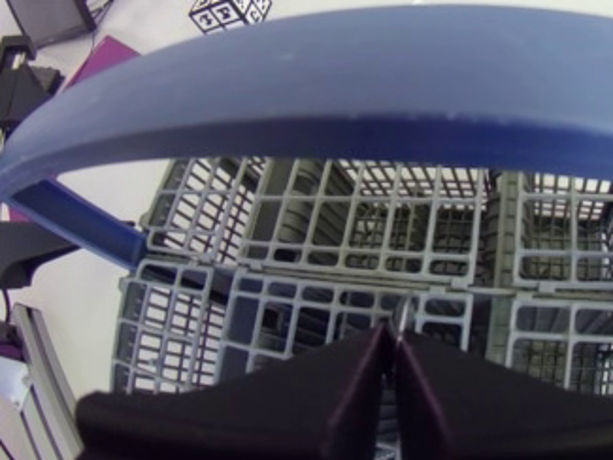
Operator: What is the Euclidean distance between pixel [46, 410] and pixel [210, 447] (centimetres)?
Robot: 41.0 centimetres
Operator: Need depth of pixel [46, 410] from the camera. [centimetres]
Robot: 33.0 centimetres
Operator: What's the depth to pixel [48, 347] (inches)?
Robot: 16.2 inches
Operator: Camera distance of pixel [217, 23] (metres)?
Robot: 0.427 metres
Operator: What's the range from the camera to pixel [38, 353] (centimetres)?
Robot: 38.8 centimetres
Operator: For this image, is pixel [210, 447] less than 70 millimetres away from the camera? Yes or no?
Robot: Yes
